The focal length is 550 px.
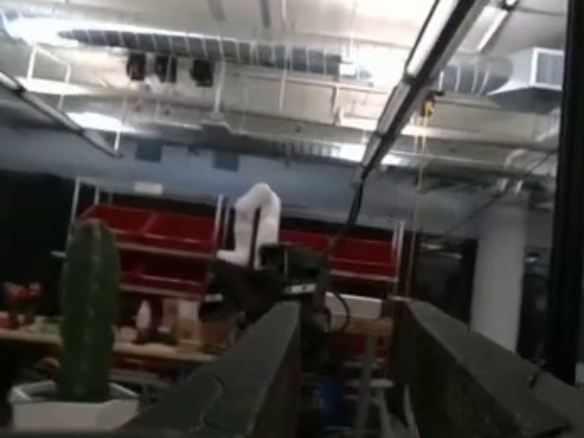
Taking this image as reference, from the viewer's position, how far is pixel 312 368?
72.3 cm

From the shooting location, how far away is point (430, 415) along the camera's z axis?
0.295 ft

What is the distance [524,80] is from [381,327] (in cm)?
183.7

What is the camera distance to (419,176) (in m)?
5.090

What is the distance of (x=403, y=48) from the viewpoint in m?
3.684

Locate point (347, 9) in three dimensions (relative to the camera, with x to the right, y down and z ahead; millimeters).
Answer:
(354, -1324, 3476)

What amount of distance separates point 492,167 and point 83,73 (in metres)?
3.639

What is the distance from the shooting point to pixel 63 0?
381.7cm

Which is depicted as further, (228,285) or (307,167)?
(307,167)

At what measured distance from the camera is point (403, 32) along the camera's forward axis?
3656 millimetres

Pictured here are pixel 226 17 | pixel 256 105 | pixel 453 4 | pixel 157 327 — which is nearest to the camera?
pixel 453 4

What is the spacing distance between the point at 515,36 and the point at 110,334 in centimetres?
356.2

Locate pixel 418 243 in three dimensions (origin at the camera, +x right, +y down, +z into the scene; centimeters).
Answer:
(115.3, 22.5, 494.0)

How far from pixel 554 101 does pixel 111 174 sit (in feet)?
12.011

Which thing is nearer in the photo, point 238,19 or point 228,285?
point 228,285

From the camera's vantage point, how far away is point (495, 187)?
5.074 metres

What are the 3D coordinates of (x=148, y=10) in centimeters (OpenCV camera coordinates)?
(-97.4, -141.7, 379.1)

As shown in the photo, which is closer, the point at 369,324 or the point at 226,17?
the point at 369,324

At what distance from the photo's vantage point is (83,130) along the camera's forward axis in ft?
16.481

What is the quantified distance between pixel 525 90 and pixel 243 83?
89.12 inches

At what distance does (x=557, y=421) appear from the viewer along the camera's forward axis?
6.0 cm

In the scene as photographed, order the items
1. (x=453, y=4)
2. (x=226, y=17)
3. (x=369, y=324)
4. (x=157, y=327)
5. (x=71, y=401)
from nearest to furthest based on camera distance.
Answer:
(x=71, y=401)
(x=453, y=4)
(x=369, y=324)
(x=157, y=327)
(x=226, y=17)

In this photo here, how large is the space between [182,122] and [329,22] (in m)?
1.773
